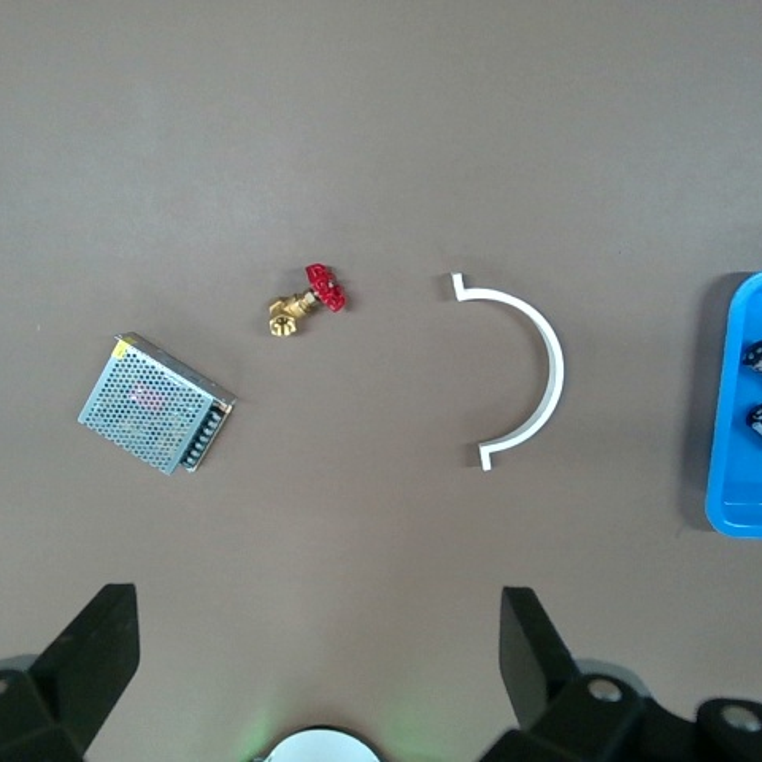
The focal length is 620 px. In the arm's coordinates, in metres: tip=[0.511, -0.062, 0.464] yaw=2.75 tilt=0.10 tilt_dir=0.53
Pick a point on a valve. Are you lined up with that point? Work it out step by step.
Valve: pixel (326, 292)
Going straight down, the gripper lands at: (376, 370)
Gap right in the image ≈ -0.044 m
Gap up in the image ≈ 0.079 m
Image right, in the arm's axes = (cos(yaw), sin(yaw)) = (cos(2.75), sin(2.75)) = (-0.924, 0.382)
Image up, in the arm's axes = (-sin(yaw), cos(yaw)) = (-0.382, -0.924)
Move = gap right * image right + gap up * image up = -0.044 * (-0.924, 0.382) + 0.079 * (-0.382, -0.924) = (0.010, -0.090) m
New position = tip + move = (0.511, -0.062) + (0.010, -0.090) = (0.521, -0.152) m
Length of the move = sqrt(0.010^2 + (-0.090)^2) = 0.091 m
Lined up (within 0.02 m)? 0.091 >= 0.02, so no
